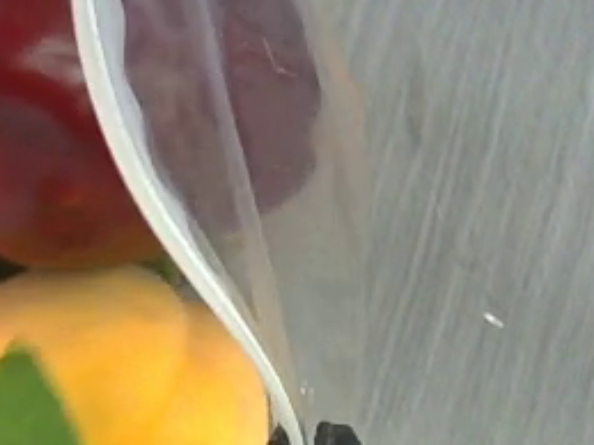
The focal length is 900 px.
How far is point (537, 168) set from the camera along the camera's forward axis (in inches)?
13.85

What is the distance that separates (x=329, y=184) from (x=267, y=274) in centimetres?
4.3

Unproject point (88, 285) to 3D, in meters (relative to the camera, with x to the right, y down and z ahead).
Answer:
(-0.042, 0.013, 0.182)

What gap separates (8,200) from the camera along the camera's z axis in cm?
16.8

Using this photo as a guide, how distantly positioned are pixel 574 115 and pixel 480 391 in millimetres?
115

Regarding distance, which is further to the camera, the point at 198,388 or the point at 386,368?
the point at 386,368

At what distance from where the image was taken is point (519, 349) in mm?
340

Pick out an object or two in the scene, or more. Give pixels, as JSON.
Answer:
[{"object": "zipper", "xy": [157, 186]}]

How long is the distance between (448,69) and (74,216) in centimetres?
21.5

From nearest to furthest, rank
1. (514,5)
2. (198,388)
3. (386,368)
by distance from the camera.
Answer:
(198,388) < (386,368) < (514,5)

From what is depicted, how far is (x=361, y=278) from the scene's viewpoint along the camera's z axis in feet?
1.103

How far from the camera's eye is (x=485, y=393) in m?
0.335

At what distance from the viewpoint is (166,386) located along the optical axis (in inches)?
6.68

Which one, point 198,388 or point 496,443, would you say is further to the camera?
point 496,443

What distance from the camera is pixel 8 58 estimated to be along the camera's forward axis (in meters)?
0.157

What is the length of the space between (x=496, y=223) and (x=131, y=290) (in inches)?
7.84

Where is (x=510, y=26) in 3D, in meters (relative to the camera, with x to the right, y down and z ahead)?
(0.084, -0.076, 0.359)

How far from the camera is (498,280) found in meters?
0.343
